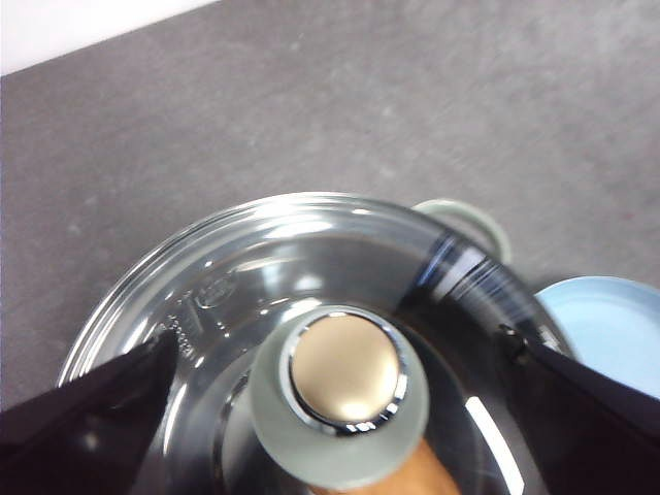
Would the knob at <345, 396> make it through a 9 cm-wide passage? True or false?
True
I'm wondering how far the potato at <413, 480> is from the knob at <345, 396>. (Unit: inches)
About 4.1 in
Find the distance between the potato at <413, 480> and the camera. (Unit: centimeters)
About 23.8 cm
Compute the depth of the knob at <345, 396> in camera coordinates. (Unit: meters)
About 0.164 m
